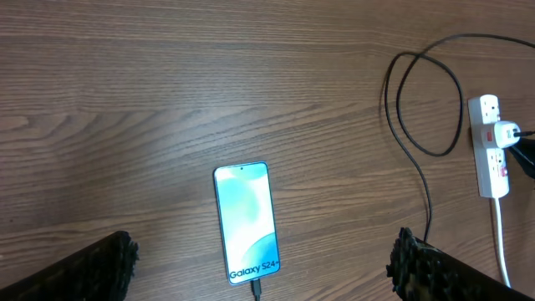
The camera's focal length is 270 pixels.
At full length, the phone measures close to 156 mm.
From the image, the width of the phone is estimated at 74 mm.
